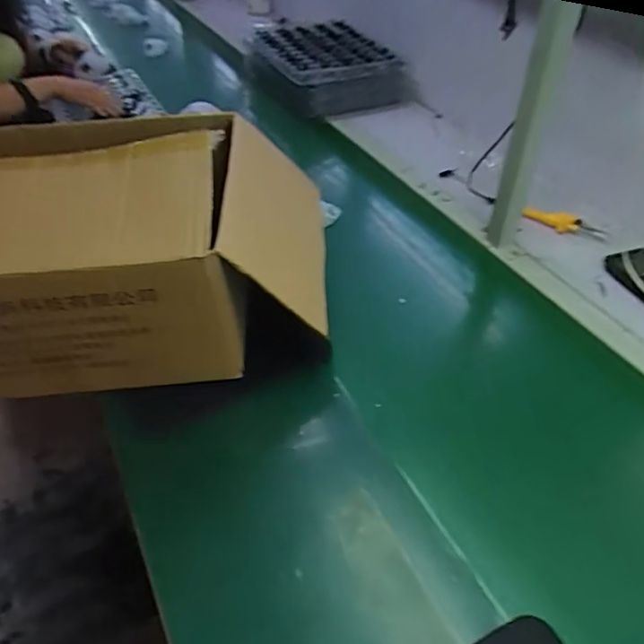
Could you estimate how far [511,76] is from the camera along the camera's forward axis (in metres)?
1.29

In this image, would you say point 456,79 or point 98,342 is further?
point 456,79

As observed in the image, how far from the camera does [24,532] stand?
128.4cm

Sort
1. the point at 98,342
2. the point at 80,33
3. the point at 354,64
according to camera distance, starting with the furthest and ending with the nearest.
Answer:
the point at 80,33, the point at 354,64, the point at 98,342

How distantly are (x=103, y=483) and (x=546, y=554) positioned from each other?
0.96 m

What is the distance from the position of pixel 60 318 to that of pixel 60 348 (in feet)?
0.17

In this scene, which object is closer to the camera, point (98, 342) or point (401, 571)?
point (401, 571)

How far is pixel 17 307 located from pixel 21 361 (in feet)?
0.30

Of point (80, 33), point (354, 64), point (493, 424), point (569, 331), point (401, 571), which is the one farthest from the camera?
point (80, 33)

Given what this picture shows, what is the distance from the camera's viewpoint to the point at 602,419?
0.83 meters

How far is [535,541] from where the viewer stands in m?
0.86

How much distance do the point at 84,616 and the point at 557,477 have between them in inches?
37.42

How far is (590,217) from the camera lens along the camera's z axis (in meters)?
1.01

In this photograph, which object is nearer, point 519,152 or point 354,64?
point 519,152

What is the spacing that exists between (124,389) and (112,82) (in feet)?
3.38

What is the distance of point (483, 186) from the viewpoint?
1121mm

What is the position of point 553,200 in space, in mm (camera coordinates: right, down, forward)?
(433, -227, 1007)

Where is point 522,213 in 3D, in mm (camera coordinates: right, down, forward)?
(375, -204, 1008)

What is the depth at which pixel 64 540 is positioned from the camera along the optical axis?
4.028 ft

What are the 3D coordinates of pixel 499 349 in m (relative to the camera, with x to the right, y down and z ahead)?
(0.315, 0.049, 0.959)

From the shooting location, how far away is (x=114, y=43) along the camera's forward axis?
162.7 cm

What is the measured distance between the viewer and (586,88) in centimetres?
84.4

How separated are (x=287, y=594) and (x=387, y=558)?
4.42 inches
